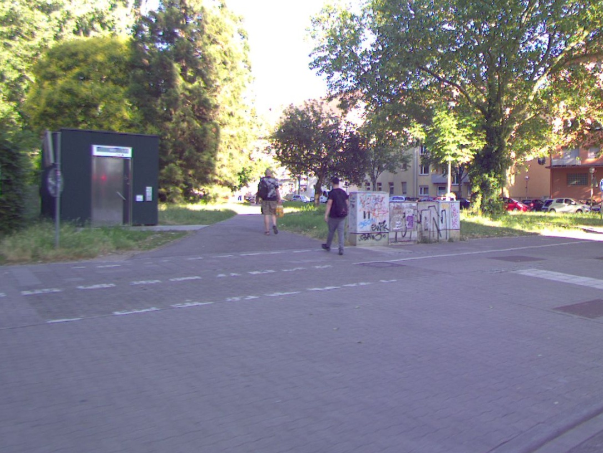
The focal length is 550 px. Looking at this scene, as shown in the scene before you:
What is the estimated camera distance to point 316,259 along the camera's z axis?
463 inches

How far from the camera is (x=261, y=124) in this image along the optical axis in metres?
49.6

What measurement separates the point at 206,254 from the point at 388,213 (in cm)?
540

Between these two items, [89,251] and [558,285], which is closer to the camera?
[558,285]

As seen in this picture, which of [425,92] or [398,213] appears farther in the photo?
[425,92]

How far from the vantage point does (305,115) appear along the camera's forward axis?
45443 millimetres

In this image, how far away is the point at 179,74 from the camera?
3452 cm

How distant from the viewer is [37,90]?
122ft

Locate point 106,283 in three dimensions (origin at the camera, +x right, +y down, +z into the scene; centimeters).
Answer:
(-292, 83, 904)

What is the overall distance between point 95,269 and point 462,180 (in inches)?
2436

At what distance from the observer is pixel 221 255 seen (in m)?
12.3

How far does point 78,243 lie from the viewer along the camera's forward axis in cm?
1288

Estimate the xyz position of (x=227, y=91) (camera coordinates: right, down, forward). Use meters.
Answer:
(-4.78, -8.58, 37.15)

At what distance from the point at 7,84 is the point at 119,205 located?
40.4 metres

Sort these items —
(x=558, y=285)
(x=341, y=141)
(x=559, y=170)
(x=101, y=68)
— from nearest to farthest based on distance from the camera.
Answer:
(x=558, y=285), (x=101, y=68), (x=341, y=141), (x=559, y=170)

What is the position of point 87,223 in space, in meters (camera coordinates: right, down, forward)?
(-5.48, -0.10, 15.42)

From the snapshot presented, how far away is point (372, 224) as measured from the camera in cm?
1509

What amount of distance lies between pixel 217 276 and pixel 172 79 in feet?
89.1

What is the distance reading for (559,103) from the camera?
38.7 m

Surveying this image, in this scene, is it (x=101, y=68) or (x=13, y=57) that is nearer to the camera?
(x=101, y=68)

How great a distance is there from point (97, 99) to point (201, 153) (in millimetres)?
6533

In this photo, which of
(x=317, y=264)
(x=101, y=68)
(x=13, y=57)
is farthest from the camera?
(x=13, y=57)

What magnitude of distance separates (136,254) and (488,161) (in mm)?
29954
